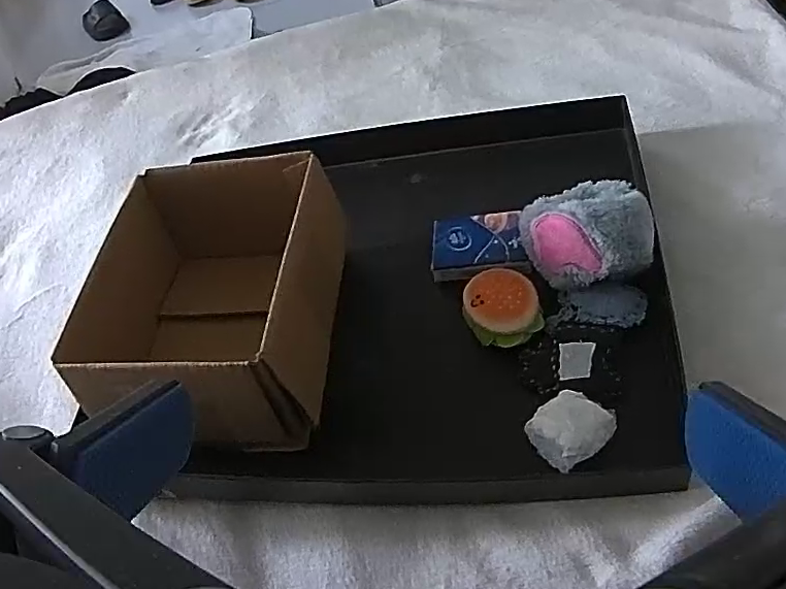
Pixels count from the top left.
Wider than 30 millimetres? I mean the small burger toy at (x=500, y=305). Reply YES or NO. YES
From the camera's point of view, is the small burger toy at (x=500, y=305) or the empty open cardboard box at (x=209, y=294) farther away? The empty open cardboard box is the more distant one.
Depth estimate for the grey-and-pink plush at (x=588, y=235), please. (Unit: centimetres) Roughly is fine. Depth: 45 centimetres.
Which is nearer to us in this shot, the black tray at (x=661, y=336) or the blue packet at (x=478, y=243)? The black tray sits closer.
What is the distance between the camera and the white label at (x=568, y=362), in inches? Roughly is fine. 17 inches, roughly.
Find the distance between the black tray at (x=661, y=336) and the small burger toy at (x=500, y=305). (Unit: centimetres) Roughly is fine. That's roughly 10 centimetres.
